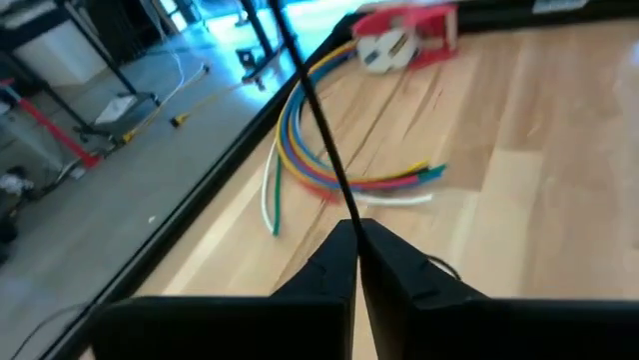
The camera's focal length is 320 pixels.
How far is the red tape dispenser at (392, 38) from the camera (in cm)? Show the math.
Actual size ≈ 12.5 cm
Edge pixels: (356, 43), (456, 31)
Apparent size = √((456 - 356)² + (43 - 31)²) = 101 px
Depth = focal length × actual size / apparent size = 320 × 12.5 / 101 = 39.6 cm
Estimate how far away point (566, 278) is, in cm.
20.1
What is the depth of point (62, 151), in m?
2.672
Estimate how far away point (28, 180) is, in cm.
254.5
